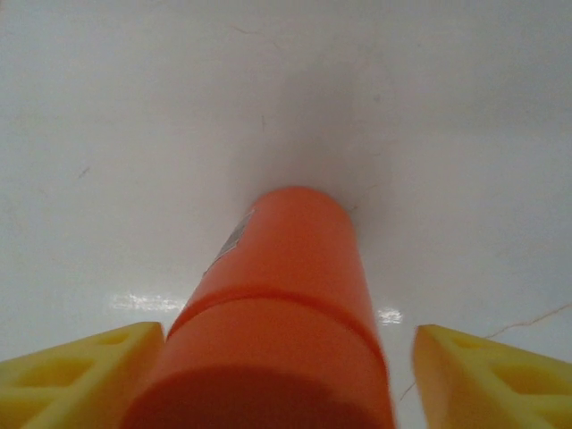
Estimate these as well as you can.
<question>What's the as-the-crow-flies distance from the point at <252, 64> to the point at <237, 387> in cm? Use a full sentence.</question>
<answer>In the real scene, the point at <252, 64> and the point at <237, 387> are separated by 12.2cm, point to point.</answer>
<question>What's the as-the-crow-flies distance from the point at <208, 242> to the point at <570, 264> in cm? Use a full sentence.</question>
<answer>In the real scene, the point at <208, 242> and the point at <570, 264> are separated by 16.4cm, point to point.</answer>
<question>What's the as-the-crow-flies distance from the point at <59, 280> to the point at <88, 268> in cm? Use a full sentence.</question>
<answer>In the real scene, the point at <59, 280> and the point at <88, 268> are separated by 1.8cm, point to point.</answer>
